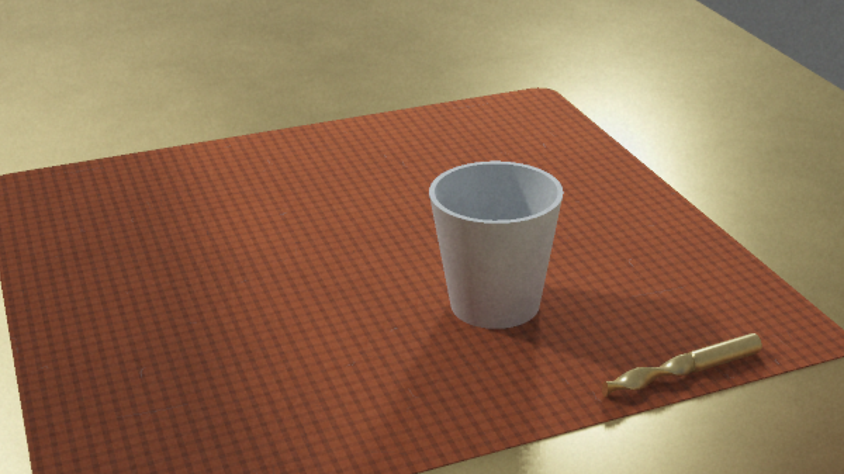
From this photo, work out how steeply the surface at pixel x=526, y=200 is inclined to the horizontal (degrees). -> 81°
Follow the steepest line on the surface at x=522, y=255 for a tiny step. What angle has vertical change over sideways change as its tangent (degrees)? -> 81°
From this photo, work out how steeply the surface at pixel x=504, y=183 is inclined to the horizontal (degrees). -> 81°
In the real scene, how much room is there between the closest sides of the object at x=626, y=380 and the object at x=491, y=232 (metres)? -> 0.076 m
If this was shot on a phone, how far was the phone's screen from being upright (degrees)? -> 30°
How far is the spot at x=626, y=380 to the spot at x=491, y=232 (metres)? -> 0.107 m
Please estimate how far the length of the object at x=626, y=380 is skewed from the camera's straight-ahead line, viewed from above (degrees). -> 67°
